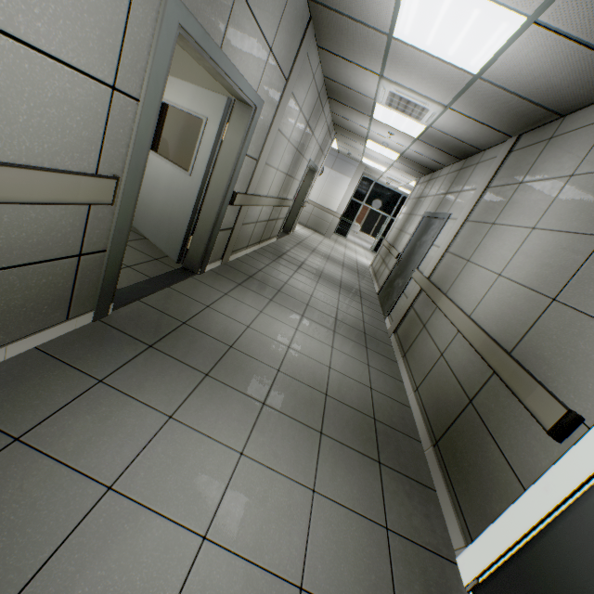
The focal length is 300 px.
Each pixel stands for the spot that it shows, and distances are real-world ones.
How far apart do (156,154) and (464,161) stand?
18.0ft

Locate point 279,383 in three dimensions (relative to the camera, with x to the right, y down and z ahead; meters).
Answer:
(-0.15, 0.77, 2.63)

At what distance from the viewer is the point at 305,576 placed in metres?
1.42

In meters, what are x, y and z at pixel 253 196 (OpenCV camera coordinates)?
(-0.65, -1.51, 4.46)

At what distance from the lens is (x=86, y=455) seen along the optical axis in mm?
1475

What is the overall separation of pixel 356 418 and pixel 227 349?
132 centimetres

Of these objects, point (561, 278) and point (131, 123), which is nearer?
point (131, 123)

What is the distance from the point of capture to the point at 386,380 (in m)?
3.54

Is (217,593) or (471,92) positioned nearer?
(217,593)

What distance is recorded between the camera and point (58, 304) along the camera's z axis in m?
1.95

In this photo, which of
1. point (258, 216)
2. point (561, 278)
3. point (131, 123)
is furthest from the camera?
point (258, 216)

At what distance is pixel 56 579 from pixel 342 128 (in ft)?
29.7

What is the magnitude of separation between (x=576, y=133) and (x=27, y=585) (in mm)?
4685

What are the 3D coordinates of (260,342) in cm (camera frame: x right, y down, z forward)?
(-38, 48, 309)

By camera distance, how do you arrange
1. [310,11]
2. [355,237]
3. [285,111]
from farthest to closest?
1. [355,237]
2. [285,111]
3. [310,11]

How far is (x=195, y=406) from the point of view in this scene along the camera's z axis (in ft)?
6.61

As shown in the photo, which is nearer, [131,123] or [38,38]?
[38,38]

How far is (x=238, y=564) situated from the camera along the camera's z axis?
53.0 inches

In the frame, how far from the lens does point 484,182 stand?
4.20 meters

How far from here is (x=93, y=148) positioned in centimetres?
165

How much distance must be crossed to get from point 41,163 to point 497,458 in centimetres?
309

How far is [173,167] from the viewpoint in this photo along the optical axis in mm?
3791

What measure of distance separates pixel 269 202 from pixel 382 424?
4205 millimetres
